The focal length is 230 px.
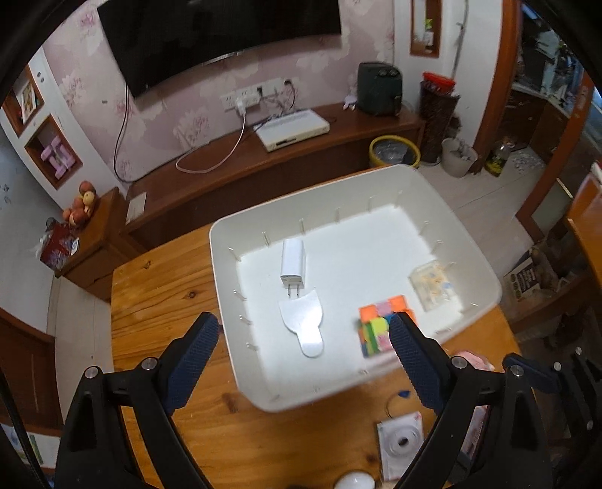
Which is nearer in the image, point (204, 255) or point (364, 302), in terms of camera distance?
point (364, 302)

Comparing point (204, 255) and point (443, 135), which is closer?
point (204, 255)

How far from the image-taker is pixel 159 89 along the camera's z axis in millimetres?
709

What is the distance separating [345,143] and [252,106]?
1.685ft

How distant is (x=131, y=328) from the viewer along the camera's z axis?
29.7cm

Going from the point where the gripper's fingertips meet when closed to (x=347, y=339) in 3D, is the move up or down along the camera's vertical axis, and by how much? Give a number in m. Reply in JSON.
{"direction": "down", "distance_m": 0.071}

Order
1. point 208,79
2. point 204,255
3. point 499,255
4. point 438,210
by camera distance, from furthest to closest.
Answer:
point 499,255, point 208,79, point 204,255, point 438,210

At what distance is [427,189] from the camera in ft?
0.915

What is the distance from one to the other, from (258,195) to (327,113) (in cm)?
58.2

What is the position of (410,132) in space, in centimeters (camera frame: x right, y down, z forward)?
(57.9, -62.9, 100.7)

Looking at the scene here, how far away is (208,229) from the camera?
0.381 meters

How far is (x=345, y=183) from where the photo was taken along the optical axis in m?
0.298

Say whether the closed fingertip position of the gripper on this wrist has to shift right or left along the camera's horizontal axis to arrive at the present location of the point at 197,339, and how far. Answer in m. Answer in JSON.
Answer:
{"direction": "left", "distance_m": 0.044}

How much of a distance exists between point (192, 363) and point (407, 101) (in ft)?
5.246

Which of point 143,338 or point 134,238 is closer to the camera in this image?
point 143,338

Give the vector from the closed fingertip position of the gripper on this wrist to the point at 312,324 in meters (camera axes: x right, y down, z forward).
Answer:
(0.014, 0.052, 0.135)

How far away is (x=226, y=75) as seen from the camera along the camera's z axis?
805 millimetres

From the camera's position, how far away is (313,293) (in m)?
0.281

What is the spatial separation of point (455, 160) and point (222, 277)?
4.694 feet

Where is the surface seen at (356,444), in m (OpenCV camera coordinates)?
(0.064, 0.226, 0.194)

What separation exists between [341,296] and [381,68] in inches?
44.61

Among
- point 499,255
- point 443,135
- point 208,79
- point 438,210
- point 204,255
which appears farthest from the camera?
point 443,135

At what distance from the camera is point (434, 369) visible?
6.5 centimetres

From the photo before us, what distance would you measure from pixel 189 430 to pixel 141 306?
0.717ft

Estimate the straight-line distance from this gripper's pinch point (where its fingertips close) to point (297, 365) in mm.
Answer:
159

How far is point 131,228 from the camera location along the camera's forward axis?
85.2cm

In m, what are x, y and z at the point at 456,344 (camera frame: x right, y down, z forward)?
(0.204, 0.122, 0.236)
